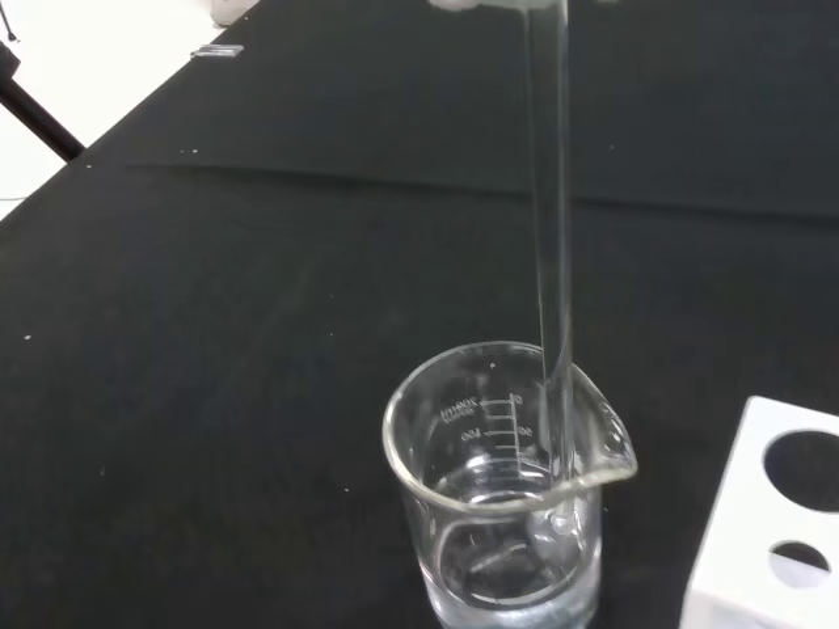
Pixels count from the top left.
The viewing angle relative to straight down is 48 degrees.
